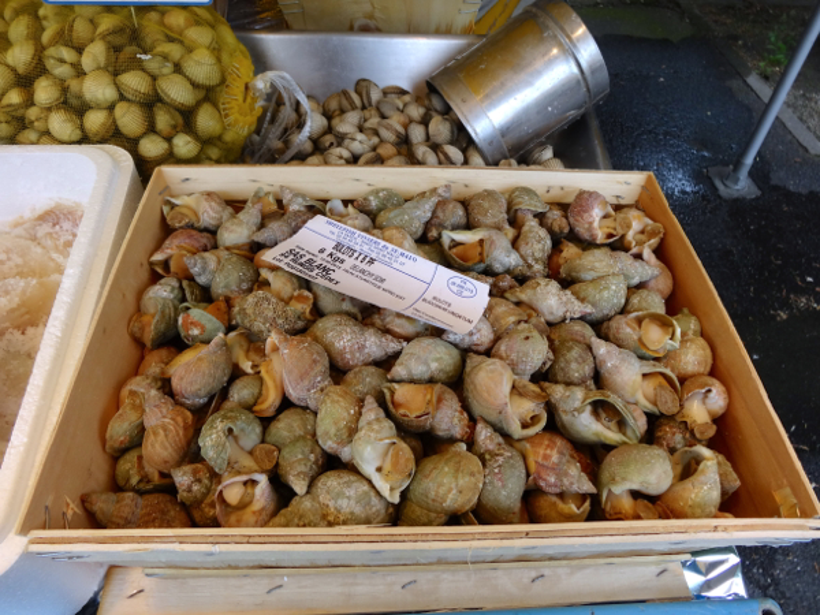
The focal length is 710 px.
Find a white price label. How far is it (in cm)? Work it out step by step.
Location: (380, 274)
Edge pixels: (282, 243), (481, 309)
Apparent span = √((481 − 282)² + (309 − 243)²) = 210 px
True span ≈ 14.9 cm
Depth = focal length × true span / apparent span = 710 × 14.9 / 210 = 50.4 cm
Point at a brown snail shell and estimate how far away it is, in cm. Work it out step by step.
Location: (336, 503)
Edge pixels: (268, 524), (388, 502)
Apparent span = √((388 − 268)² + (524 − 502)²) = 122 px
True span ≈ 7.4 cm
Depth = focal length × true span / apparent span = 710 × 7.4 / 122 = 43.1 cm
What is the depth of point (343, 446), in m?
0.454
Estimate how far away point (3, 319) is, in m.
0.588
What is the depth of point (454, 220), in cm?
59.8
